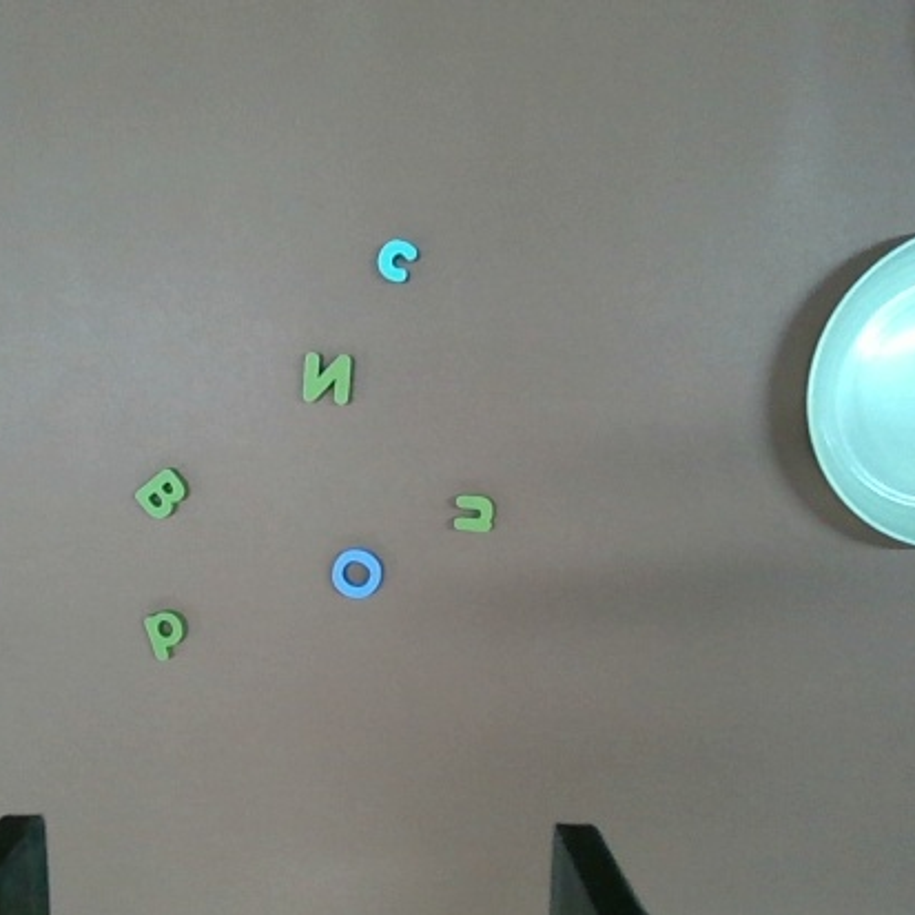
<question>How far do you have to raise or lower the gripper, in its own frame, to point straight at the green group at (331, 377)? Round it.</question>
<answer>Up 5 in</answer>
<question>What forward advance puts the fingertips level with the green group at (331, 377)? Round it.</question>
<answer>Approx. 16 in</answer>
